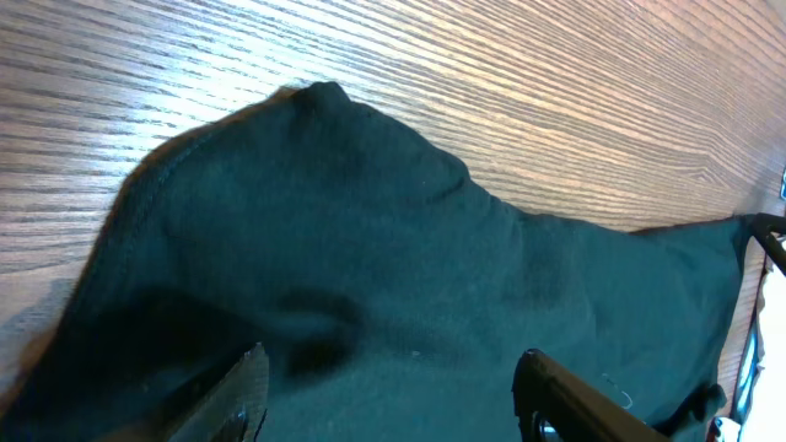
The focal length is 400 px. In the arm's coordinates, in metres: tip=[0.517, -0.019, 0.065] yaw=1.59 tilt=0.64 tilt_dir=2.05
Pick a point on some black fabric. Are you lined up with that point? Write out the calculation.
Black fabric: at (367, 221)
Spot straight below the gripper: (296, 287)
Gap right in the picture ≈ 0.028 m
Gap up in the picture ≈ 0.022 m
Picture right, in the arm's axes = (cos(yaw), sin(yaw)) = (cos(1.59), sin(1.59)) = (-0.019, 1.000)
Picture up, in the arm's axes = (-sin(yaw), cos(yaw)) = (-1.000, -0.019)
Move = gap right × picture right + gap up × picture up = 0.028 × (-0.019, 1.000) + 0.022 × (-1.000, -0.019) = (-0.023, 0.028) m
Target = tip + move = (0.517, -0.019) + (-0.023, 0.028) = (0.494, 0.009) m
Length of the move = √((-0.023)² + 0.028²) = 0.036 m
Lined up (within 0.02 m)? 0.036 ≥ 0.02, so no
